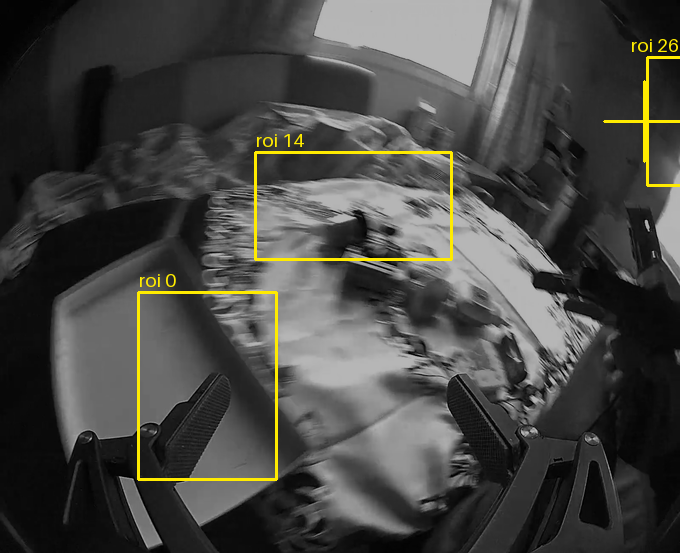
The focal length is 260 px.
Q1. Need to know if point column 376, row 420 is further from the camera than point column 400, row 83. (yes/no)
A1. No

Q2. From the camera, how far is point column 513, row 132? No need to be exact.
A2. Its depth is about 118 centimeters.

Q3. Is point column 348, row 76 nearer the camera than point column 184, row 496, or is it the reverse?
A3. The nearer one is point column 184, row 496.

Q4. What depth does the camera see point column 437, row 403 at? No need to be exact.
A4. It's about 24 centimeters away.

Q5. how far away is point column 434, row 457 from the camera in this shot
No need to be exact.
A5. 20 centimeters from the camera.

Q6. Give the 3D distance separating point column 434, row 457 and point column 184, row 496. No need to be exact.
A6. My estimate is 22 centimeters.

